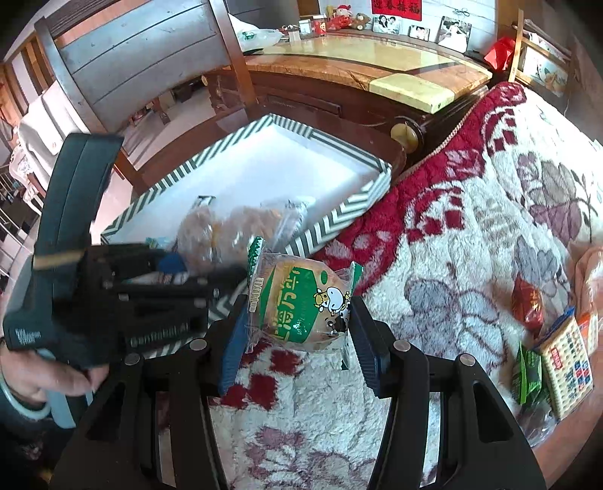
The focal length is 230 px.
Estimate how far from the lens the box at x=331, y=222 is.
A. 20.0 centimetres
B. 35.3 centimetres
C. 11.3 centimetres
A.
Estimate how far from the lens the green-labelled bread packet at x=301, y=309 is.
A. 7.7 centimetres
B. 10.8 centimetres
B.
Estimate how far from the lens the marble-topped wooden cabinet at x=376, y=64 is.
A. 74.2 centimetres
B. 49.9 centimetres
B.
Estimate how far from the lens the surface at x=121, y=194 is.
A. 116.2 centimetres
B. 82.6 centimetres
A.
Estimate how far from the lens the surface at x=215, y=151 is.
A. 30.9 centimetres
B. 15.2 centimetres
A.
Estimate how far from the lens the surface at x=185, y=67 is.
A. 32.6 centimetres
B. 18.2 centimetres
A.
